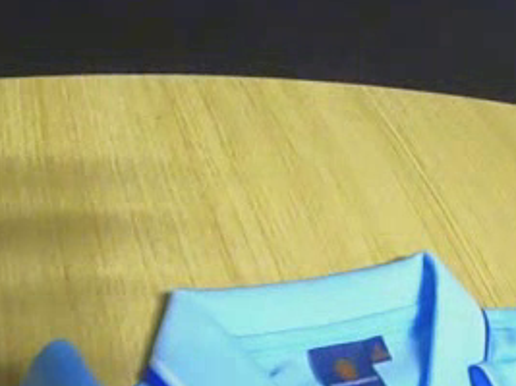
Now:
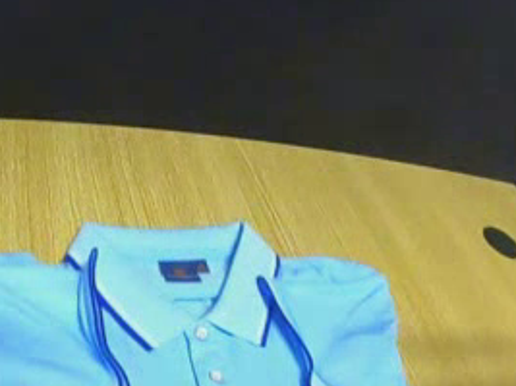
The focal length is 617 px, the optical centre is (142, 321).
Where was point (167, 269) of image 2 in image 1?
[324, 366]
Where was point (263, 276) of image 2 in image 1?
[476, 362]
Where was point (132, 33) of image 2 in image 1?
out of view
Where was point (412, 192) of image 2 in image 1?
out of view
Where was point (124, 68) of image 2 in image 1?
out of view
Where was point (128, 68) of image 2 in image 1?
out of view
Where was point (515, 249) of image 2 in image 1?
out of view
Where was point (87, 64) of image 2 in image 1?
out of view
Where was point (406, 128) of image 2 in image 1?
out of view
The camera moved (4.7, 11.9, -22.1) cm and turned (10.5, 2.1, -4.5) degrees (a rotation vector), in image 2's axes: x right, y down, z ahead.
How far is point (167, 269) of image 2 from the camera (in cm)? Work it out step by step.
Match in image 1: (324, 366)
Lens distortion: too large to triangulate
Depth by eye: about 47.2 cm
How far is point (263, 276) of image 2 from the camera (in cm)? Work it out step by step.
Match in image 1: (476, 362)
Lens distortion: too large to triangulate
Depth by eye: about 47.3 cm
